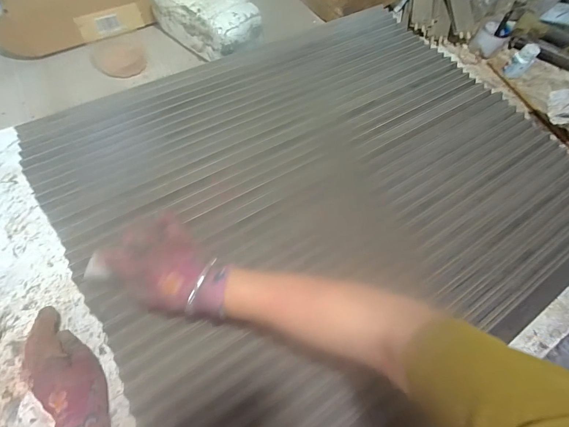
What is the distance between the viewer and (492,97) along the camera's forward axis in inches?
25.11

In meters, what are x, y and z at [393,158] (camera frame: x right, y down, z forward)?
(0.202, -0.101, 0.520)

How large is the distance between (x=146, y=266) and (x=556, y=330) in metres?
0.617

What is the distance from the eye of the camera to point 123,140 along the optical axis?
48.3 centimetres

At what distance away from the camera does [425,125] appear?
1.880ft

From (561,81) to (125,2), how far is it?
1.154 m

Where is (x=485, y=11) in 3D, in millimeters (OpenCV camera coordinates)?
(582, -585, 811)

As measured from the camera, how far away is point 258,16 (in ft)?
2.018

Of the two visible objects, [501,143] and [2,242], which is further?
[501,143]

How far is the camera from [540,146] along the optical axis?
1.915 ft

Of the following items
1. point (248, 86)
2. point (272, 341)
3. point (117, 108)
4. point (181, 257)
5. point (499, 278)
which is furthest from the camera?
point (248, 86)

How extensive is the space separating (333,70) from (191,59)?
346 mm

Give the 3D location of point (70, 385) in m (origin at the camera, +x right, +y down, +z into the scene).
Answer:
(-0.252, 0.202, 0.329)

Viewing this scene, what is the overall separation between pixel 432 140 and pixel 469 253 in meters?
0.226

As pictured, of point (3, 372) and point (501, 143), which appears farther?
point (501, 143)

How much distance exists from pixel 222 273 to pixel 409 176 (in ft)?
1.227

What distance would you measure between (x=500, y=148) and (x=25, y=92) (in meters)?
0.997

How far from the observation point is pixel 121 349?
35.3 cm

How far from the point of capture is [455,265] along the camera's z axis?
0.447 meters

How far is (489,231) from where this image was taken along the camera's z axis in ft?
1.581

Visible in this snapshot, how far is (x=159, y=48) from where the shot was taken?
2.236 ft

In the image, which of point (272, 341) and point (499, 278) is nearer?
point (272, 341)

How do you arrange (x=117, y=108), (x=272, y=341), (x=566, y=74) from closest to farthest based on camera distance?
(x=272, y=341) < (x=117, y=108) < (x=566, y=74)
